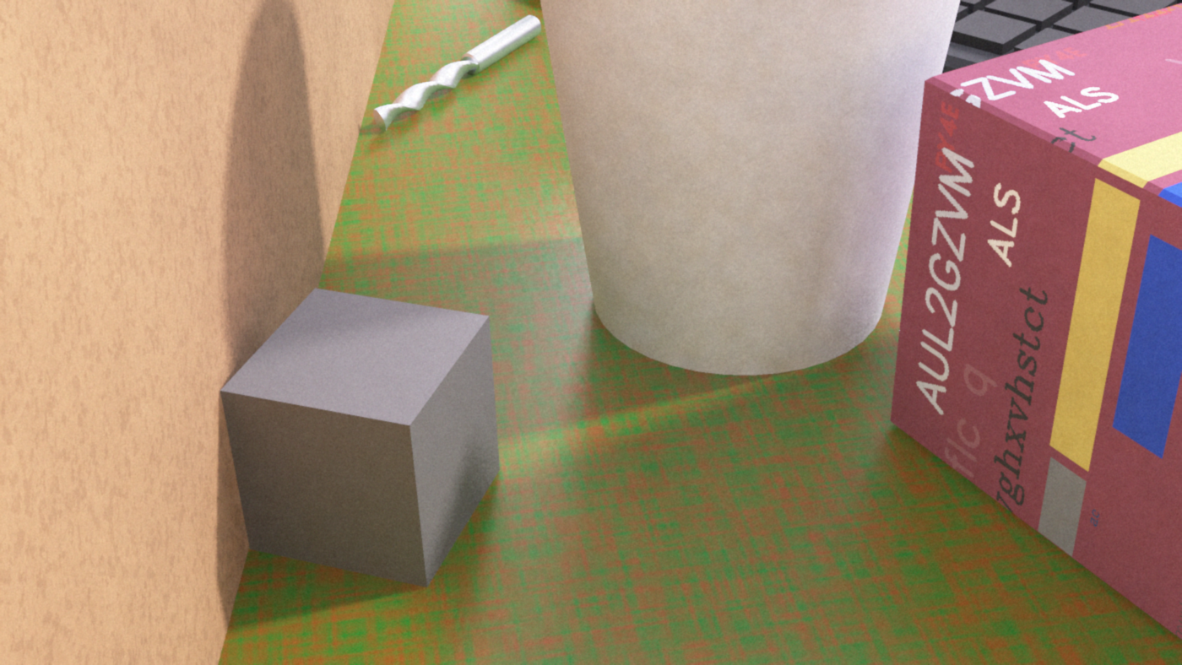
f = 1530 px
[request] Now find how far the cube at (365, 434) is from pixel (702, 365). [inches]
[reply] 3 in
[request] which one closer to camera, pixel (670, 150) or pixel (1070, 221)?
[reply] Pixel (1070, 221)
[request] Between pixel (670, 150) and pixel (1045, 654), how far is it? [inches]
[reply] 4 in
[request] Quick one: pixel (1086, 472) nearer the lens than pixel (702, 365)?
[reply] Yep
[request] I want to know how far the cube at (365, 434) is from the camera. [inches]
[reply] 9 in
